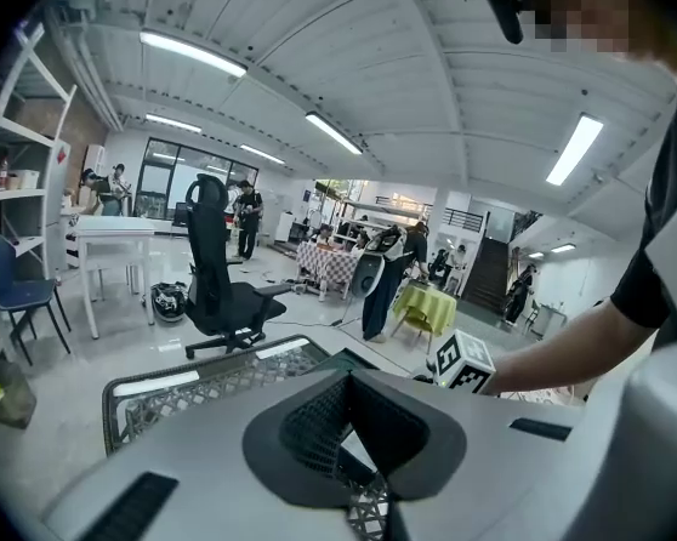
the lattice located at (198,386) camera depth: 0.34 m
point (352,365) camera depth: 0.47 m
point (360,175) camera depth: 4.34 m
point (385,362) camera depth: 1.65 m
